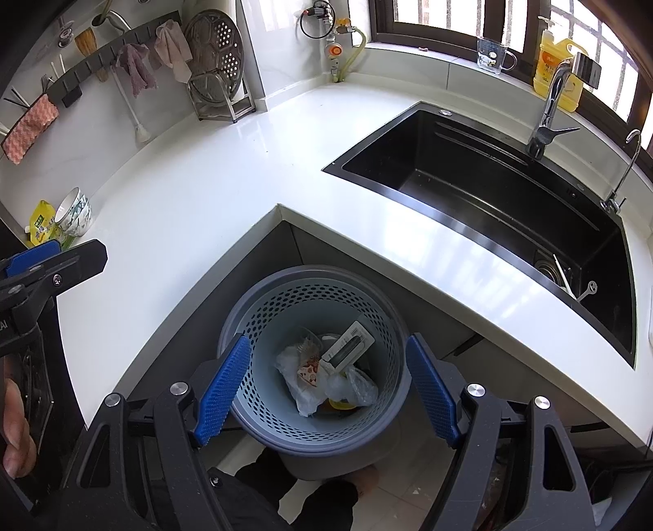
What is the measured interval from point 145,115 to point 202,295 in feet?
2.138

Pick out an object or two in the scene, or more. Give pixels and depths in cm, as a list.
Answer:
- white card pack (347, 343): 46.0 cm
- grey perforated waste bin (310, 272): 36.6 cm

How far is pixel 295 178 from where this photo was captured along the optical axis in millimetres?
386

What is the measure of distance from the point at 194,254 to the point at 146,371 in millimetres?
193

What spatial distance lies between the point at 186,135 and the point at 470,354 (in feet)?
2.931

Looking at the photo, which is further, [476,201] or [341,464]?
[476,201]

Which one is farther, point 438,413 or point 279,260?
point 279,260

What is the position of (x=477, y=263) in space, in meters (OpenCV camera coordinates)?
(0.188, -0.019, 0.276)

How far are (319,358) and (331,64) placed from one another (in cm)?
84.9

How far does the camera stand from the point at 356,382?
368 mm

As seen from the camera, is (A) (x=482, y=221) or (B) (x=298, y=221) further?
(A) (x=482, y=221)

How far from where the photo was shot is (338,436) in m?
0.292

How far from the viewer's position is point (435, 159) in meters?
0.596

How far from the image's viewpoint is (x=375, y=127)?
46.1 centimetres

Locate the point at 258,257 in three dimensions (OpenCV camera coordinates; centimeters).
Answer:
(-11.1, -3.4, 38.9)

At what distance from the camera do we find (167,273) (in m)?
0.317

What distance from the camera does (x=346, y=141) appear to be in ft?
1.426

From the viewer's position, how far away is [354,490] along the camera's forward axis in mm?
647
